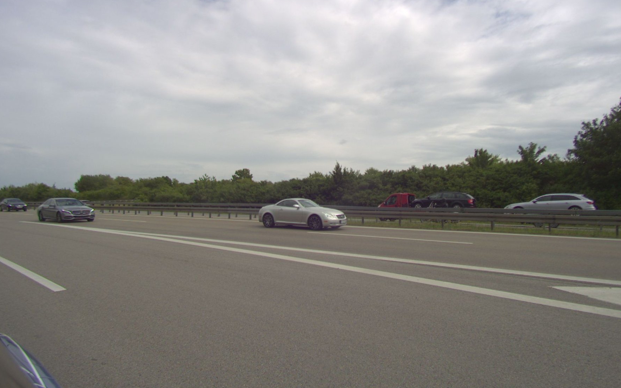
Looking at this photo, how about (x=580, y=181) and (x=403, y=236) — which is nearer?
(x=403, y=236)

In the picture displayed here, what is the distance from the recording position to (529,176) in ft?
103

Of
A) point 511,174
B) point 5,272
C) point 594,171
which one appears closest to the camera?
point 5,272

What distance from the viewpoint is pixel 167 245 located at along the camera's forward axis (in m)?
10.7

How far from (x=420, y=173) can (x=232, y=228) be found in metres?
28.9

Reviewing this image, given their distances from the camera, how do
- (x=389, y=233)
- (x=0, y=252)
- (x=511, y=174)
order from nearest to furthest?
(x=0, y=252), (x=389, y=233), (x=511, y=174)

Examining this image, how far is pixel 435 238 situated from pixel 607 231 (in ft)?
22.2

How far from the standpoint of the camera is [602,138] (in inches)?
1107

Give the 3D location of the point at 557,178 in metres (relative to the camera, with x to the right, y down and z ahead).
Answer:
(22.37, -1.42, 31.80)

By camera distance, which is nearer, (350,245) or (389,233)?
(350,245)

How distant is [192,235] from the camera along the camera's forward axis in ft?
43.8

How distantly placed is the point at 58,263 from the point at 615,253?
1301 centimetres

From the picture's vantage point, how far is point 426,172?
128 feet

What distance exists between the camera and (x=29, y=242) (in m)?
11.6

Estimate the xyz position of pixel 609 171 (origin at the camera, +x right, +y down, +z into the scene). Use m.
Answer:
(23.99, -1.81, 28.23)

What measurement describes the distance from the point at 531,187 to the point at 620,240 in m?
21.2

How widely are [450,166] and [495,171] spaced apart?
13.9 ft

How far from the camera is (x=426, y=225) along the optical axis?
16434mm

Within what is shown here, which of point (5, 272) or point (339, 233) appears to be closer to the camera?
point (5, 272)

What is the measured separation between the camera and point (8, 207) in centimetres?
4073

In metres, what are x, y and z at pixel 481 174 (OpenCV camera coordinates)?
(16.37, -1.86, 33.71)

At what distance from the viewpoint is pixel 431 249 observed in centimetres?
931

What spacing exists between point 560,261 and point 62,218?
25526 millimetres
